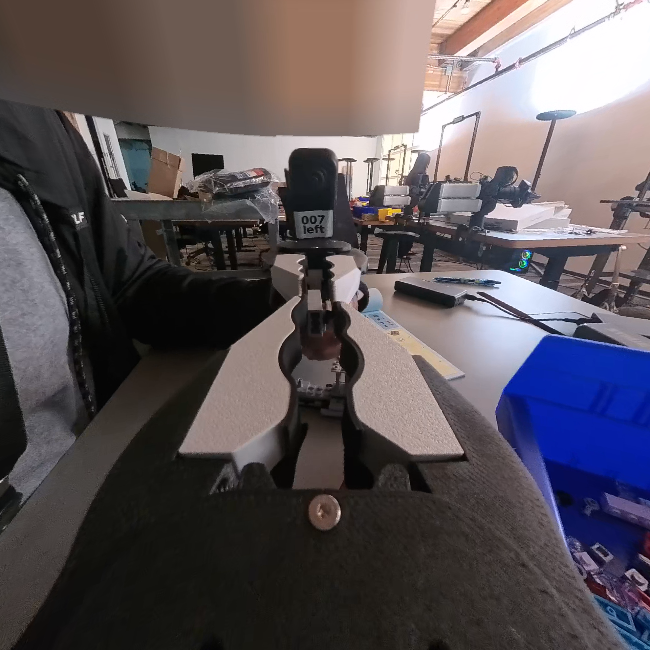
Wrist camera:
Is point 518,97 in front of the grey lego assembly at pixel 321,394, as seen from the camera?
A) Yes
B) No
B
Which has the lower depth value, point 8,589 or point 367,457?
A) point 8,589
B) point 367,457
B
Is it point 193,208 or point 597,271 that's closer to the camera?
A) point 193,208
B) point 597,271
A
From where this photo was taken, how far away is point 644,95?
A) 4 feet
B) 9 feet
B
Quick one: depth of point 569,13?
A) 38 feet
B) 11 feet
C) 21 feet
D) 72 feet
B
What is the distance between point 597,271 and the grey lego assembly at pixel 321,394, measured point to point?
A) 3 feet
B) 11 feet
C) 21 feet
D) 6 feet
B
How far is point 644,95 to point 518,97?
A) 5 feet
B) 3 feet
A
